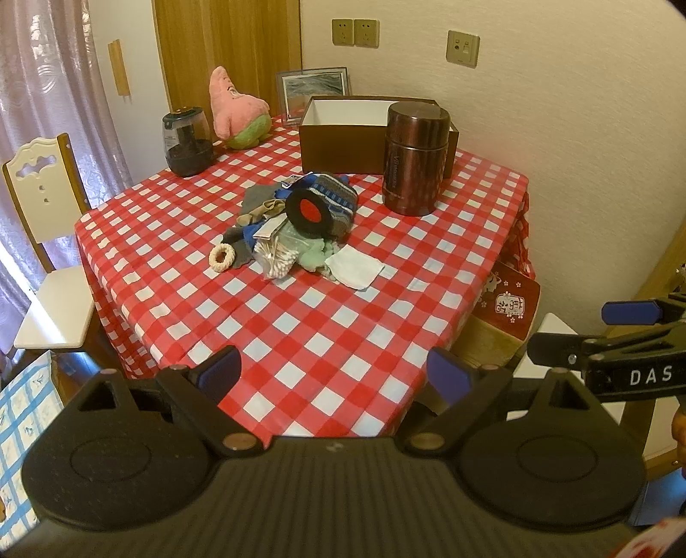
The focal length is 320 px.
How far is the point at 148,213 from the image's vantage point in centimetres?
61.0

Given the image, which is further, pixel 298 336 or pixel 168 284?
pixel 168 284

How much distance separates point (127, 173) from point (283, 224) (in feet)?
4.430

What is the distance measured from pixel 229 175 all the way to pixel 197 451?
746 millimetres

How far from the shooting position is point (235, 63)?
0.760 m

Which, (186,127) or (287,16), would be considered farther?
(287,16)

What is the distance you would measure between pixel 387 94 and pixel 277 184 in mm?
485

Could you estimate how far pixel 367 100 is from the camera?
0.781 metres

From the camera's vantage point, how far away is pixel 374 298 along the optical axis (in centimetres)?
44.5

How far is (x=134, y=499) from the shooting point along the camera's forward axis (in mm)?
36

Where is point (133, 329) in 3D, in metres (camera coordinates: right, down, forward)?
(-0.310, 0.088, 0.414)

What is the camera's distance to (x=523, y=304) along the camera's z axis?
0.727 meters

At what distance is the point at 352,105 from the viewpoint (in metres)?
0.793

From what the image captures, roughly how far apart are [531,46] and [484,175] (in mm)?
368

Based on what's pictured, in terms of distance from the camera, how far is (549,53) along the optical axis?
0.486 m

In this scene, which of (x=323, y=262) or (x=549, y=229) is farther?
(x=549, y=229)

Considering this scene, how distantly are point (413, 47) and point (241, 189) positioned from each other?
60.7 centimetres

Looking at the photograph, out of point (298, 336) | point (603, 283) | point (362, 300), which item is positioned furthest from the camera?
point (603, 283)

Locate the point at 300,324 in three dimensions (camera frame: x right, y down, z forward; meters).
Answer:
(-0.046, 0.069, 0.415)

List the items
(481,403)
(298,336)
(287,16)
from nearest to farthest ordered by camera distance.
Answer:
(481,403) < (298,336) < (287,16)

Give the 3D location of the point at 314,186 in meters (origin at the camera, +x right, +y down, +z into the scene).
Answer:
(-0.038, -0.152, 0.552)

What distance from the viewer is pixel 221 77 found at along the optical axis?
71.6 centimetres

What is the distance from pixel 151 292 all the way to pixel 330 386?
323 mm
